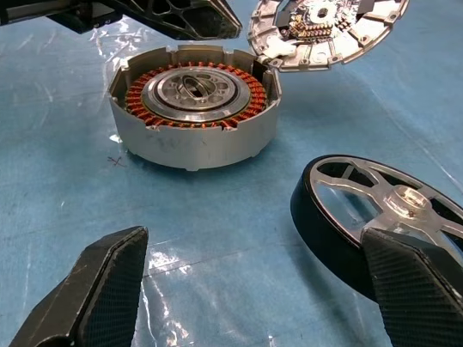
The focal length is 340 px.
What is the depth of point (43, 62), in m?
0.277
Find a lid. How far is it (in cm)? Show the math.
Pixel: (295, 34)
Endpoints: (248, 36), (385, 36)
Apparent size = 385 - 248 = 137 px
Actual size ~ 8.1 cm
Distance = focal length * actual size / apparent size = 340 * 8.1 / 137 = 20.1 cm
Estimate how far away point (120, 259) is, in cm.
7.8
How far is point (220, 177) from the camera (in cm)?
19.1
